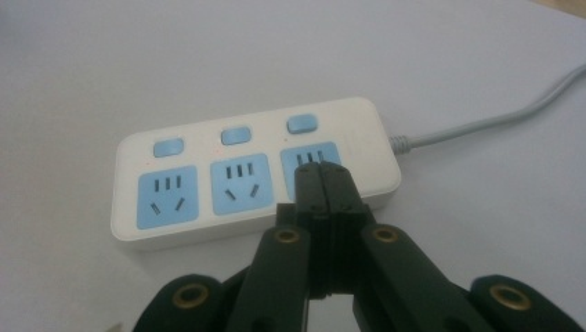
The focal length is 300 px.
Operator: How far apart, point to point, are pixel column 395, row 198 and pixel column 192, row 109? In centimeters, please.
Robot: I get 16.4 cm.
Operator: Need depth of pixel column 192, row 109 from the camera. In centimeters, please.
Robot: About 23.5 cm from the camera.
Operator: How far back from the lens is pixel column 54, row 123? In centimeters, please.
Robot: Approximately 23.1 cm.
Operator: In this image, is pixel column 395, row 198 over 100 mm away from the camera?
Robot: Yep
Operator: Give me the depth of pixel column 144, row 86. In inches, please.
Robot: 9.7 in.
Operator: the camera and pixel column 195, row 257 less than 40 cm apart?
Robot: Yep
